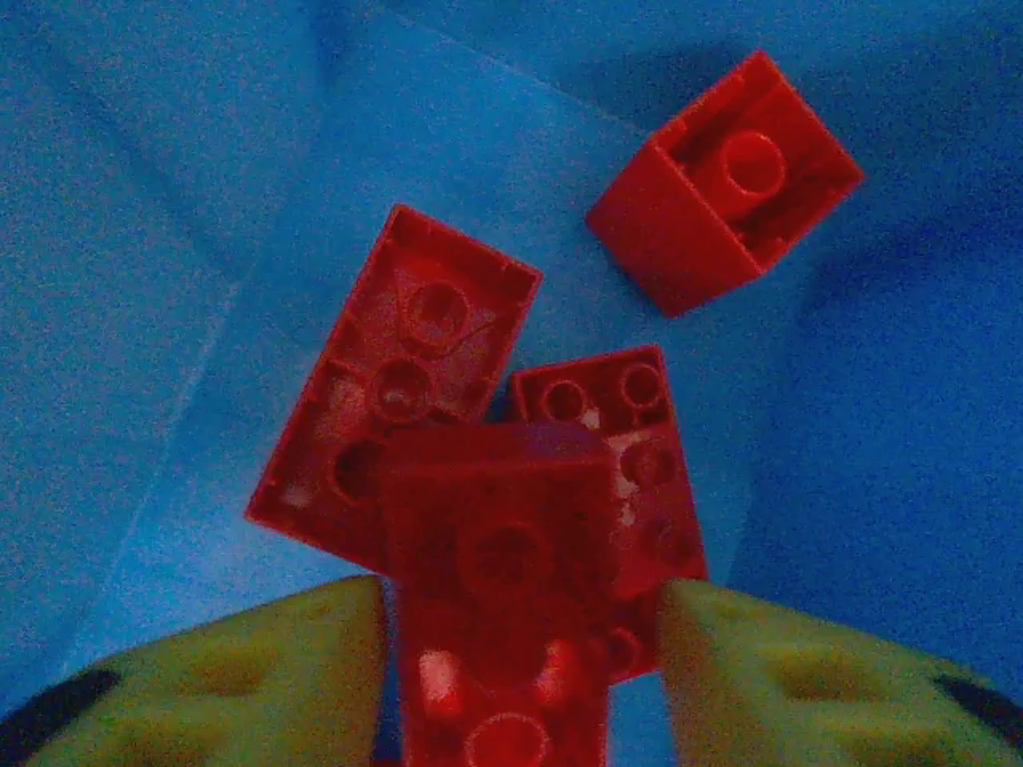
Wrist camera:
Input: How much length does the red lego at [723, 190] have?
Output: Somewhere around 0.049 m.
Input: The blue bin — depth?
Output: About 0.103 m from the camera.
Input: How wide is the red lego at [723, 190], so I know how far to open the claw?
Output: I'd put it at 0.032 m.
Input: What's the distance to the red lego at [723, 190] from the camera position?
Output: Roughly 0.114 m from the viewpoint.
